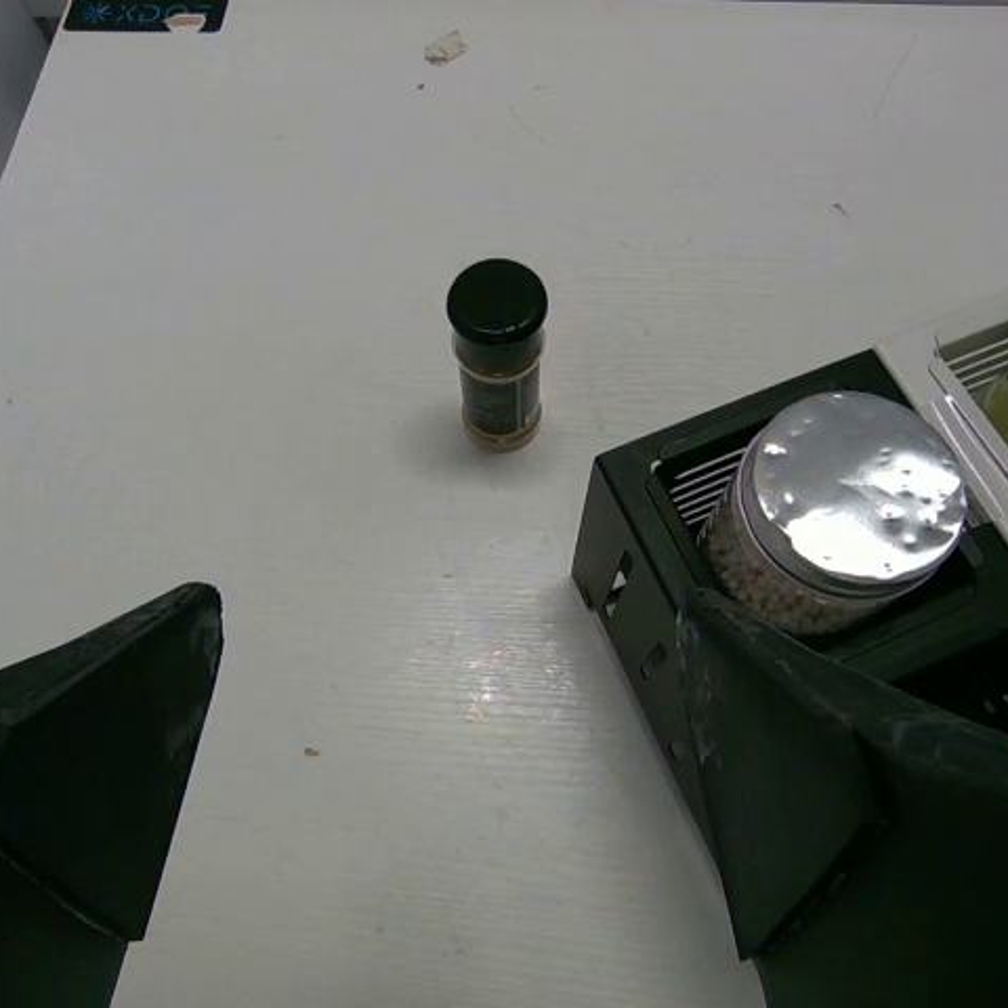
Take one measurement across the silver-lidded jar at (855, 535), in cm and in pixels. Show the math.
Physical size ≈ 5.6 cm
Edge pixels: (756, 436), (910, 590)
Size in the image = √((910 − 756)² + (590 − 436)²) = 218 px
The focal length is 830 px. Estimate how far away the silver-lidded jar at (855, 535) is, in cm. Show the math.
Distance = focal length × physical size ÷ size in the image = 830 × 5.6 ÷ 218 = 21.3 cm
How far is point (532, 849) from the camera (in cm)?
35.1
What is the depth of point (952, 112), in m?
0.490
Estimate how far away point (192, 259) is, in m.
0.477
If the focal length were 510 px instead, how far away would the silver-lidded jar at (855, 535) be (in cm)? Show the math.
Distance = focal length × physical size ÷ size in the image = 510 × 5.6 ÷ 218 = 13.1 cm
